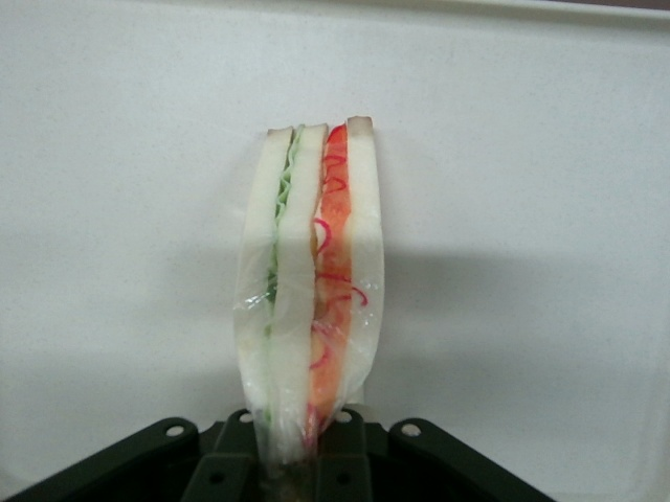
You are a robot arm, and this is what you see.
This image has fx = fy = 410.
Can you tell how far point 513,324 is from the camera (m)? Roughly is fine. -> 0.21 m
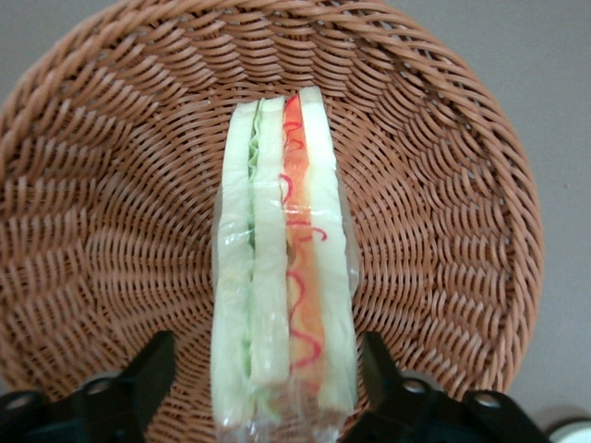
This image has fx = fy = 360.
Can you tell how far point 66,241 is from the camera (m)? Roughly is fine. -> 0.21 m
